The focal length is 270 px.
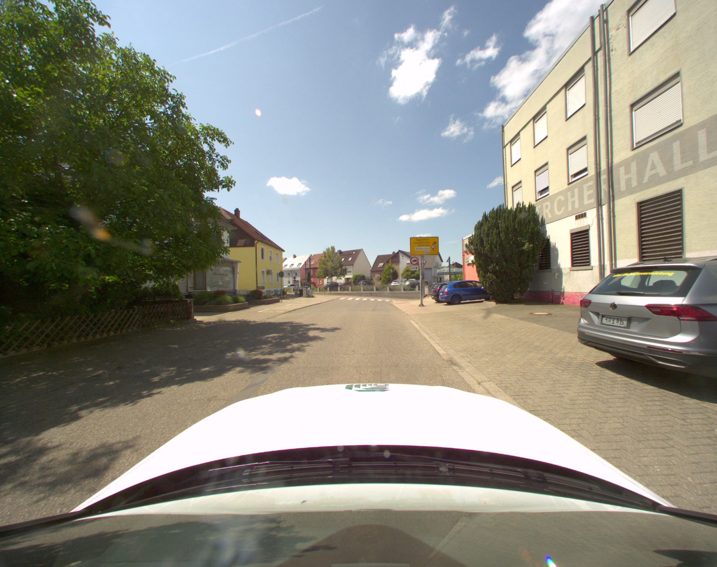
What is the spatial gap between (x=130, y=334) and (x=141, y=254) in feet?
9.63

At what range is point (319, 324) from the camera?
33.6 ft

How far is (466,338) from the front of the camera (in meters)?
6.98

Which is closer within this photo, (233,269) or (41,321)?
(41,321)

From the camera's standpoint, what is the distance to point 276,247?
1625 inches

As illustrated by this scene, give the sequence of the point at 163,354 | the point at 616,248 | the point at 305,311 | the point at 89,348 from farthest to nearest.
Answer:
the point at 305,311 > the point at 616,248 > the point at 89,348 > the point at 163,354

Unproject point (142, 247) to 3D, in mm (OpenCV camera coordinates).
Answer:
(-6671, -1009, 8094)

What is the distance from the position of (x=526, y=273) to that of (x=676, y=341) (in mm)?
11732

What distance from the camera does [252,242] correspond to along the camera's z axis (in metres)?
32.7

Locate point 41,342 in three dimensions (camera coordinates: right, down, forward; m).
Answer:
(-8.50, 1.58, 7.08)

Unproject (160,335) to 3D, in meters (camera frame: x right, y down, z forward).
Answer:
(-6.82, 1.79, 8.99)

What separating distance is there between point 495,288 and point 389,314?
6.01 metres

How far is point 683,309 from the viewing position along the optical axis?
3.16 m

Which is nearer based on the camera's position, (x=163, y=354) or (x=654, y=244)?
(x=163, y=354)

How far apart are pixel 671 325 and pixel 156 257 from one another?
1249 cm

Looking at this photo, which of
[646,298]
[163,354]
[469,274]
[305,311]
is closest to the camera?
[646,298]

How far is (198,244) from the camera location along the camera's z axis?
30.1ft

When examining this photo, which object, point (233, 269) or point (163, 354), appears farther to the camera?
point (233, 269)

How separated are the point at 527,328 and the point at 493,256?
690 cm

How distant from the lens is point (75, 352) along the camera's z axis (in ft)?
22.8

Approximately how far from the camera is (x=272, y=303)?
23.6 meters

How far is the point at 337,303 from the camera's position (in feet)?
86.0

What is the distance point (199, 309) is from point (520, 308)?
59.0 ft
